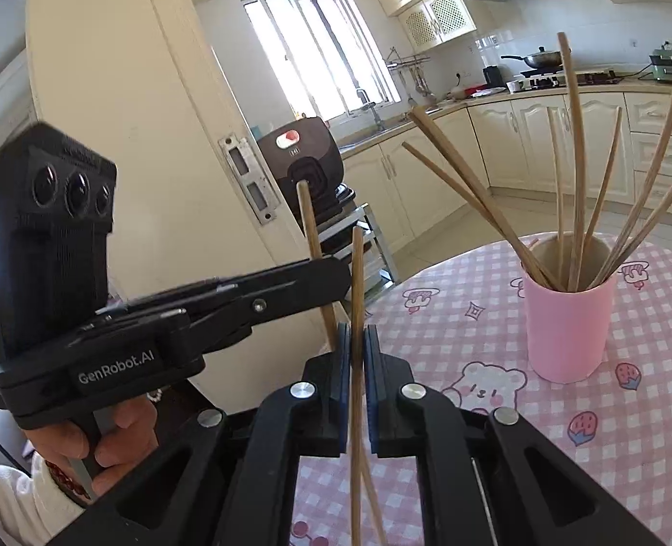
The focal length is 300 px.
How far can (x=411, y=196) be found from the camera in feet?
5.847

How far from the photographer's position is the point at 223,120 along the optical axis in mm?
360

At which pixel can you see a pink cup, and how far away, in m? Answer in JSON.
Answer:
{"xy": [566, 331], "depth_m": 0.165}

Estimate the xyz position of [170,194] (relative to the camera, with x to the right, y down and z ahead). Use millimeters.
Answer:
(-221, -100, 344)

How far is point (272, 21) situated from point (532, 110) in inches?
78.43

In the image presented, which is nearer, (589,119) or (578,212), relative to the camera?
(578,212)

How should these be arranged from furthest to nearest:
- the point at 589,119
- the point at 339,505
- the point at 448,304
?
1. the point at 589,119
2. the point at 448,304
3. the point at 339,505

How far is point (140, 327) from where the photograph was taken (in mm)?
69

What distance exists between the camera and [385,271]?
111.7cm

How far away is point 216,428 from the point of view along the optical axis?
65mm

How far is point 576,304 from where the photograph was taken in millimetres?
148

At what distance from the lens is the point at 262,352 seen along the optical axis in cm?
45.8

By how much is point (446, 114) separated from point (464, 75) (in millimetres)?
875

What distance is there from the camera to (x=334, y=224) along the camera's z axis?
3.114 ft

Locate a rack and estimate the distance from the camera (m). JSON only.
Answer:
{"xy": [344, 223], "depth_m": 0.958}

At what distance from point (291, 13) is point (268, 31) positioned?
0.281 metres

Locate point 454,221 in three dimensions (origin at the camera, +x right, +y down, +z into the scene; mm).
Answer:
(839, -360, 1985)

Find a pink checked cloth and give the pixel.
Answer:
[645, 403]

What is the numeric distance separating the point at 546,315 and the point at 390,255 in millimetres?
889

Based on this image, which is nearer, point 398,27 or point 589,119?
point 589,119
